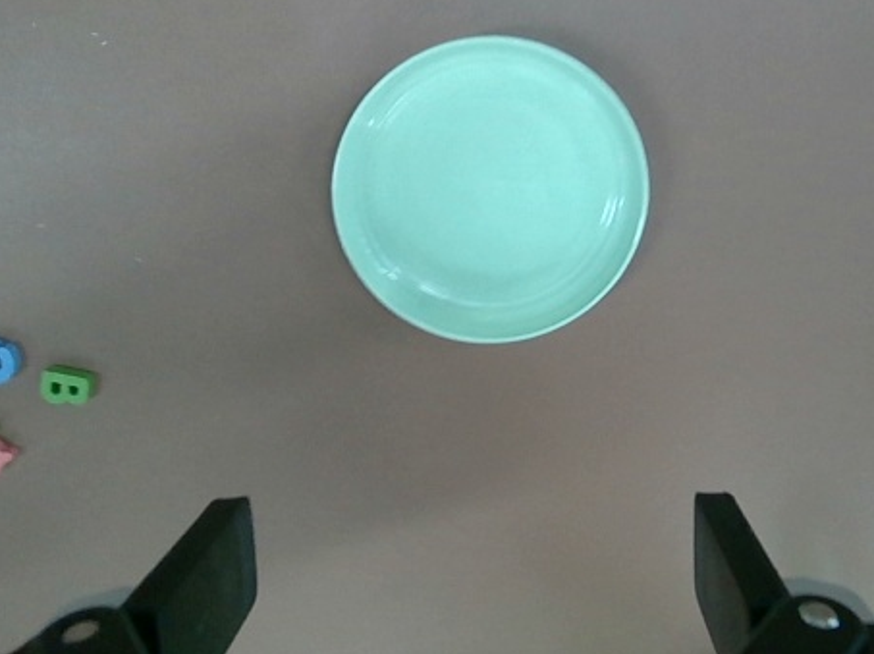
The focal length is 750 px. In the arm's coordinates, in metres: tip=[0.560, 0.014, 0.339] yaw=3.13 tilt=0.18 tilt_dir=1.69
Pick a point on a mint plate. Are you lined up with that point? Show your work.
Mint plate: at (491, 188)
Where the gripper would land: (487, 178)
Offset right in the image ≈ 0.002 m
Offset up in the image ≈ -0.006 m
Image right, in the arm's axes = (cos(yaw), sin(yaw)) = (cos(3.13), sin(3.13)) = (-1.000, 0.012)
Image up, in the arm's axes = (-sin(yaw), cos(yaw)) = (-0.012, -1.000)
Move = offset right × image right + offset up × image up = 0.002 × (-1.000, 0.012) + (-0.006) × (-0.012, -1.000) = (-0.002, 0.006) m
Target = tip + move = (0.560, 0.014) + (-0.002, 0.006) = (0.558, 0.020) m
Length of the move = √((-0.002)² + 0.006²) = 0.006 m
Lined up (within 0.02 m)? 0.006 < 0.02, so yes
